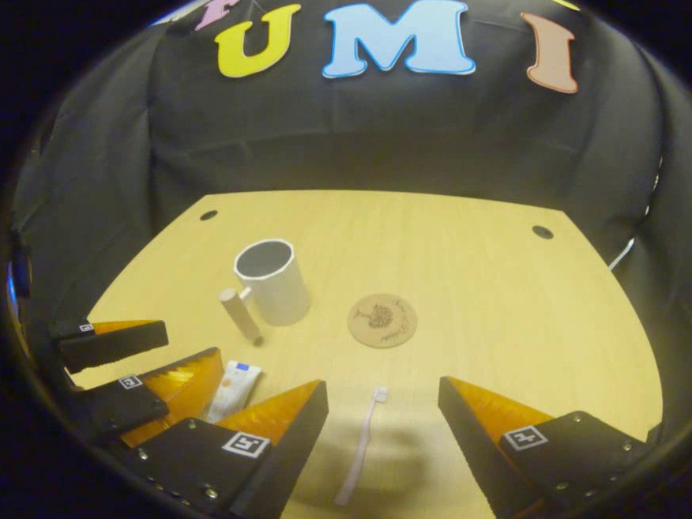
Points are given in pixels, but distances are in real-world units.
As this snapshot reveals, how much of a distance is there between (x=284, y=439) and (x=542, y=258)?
1.650ft

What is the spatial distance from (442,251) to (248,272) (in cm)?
31.9

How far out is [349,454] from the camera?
17.2 centimetres

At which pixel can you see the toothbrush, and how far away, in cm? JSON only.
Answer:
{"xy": [360, 450], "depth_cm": 17.3}

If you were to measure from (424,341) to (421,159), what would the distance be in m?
0.483

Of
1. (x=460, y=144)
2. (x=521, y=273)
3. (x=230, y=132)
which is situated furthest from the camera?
(x=230, y=132)

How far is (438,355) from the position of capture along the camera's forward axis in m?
0.258

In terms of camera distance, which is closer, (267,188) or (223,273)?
(223,273)

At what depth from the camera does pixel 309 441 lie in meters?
0.096

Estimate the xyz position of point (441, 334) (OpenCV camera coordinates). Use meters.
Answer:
(0.115, 0.105, 0.282)

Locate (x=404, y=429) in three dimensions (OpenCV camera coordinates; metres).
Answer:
(0.050, 0.187, 0.190)

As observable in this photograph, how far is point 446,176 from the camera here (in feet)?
1.839

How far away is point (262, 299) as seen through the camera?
272 mm

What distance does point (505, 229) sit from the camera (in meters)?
0.465

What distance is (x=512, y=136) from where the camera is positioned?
42.7 cm

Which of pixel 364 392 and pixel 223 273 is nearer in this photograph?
pixel 364 392

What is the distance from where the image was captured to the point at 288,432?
8.3 centimetres

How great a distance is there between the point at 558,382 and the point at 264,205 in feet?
2.397
